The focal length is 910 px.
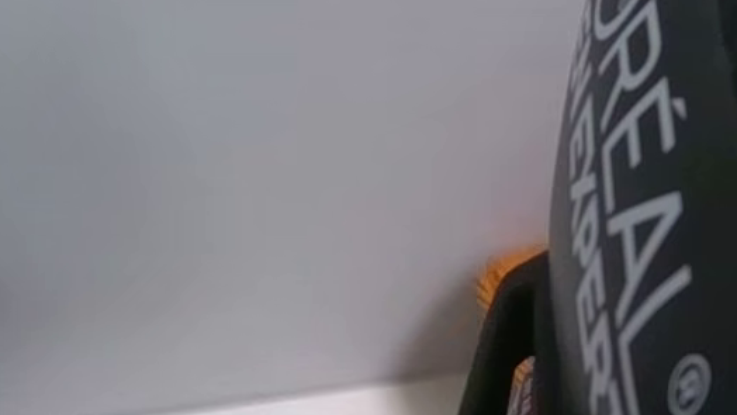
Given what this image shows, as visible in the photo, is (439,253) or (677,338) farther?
(439,253)

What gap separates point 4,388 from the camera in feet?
1.43

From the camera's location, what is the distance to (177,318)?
0.43 m

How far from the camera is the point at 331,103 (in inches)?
15.23

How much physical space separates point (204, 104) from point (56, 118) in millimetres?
51

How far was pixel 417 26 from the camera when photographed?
37.5 cm

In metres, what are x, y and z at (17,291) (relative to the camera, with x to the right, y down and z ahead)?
(-0.140, 0.037, 0.408)

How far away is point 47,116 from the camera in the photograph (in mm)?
366

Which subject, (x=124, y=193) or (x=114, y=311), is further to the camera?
(x=114, y=311)

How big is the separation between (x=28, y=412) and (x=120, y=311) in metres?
0.07

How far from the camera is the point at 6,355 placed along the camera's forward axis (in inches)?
16.77

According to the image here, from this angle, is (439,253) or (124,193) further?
(439,253)

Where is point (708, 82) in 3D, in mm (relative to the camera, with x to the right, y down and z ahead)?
(26, -10, 67)

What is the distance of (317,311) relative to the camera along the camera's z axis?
44.9 cm

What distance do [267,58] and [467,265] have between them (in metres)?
0.15

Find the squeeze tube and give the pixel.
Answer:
(685, 270)

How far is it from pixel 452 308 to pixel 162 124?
0.17 metres

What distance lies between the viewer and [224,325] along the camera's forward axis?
441 mm
